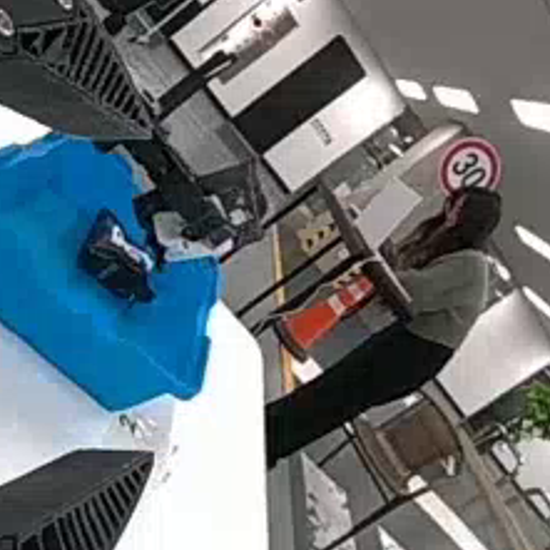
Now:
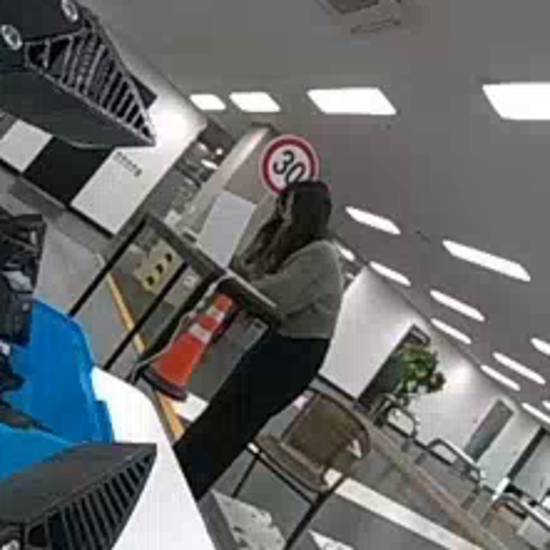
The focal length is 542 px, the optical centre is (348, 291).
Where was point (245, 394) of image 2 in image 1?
[357, 375]
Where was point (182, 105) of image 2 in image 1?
[387, 88]
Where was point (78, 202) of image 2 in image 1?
[270, 155]
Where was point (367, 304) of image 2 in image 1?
[506, 328]
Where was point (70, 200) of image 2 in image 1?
[264, 152]
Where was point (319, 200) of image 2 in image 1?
[489, 210]
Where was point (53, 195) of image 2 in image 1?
[251, 144]
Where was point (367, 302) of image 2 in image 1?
[506, 325]
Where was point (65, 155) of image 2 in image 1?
[274, 110]
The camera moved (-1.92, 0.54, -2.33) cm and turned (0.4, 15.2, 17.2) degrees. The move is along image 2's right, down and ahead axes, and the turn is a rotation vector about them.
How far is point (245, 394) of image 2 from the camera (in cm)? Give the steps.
Same point in image 1: (357, 375)
Lens distortion: small
With the camera's turn undone = (357, 375) rotated by (-0.4, -15.2, -17.2) degrees = (239, 396)
Disparity in x = 239 - 245 = -6 px, too small to triangulate
Depth by eye: about 215.6 cm
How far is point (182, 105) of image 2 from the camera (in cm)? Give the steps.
Same point in image 1: (387, 88)
Lens distortion: small
With the camera's turn undone = (387, 88) rotated by (-0.4, -15.2, -17.2) degrees = (180, 105)
Disparity in x = 180 - 182 = -2 px, too small to triangulate
Depth by eye: about 687.1 cm
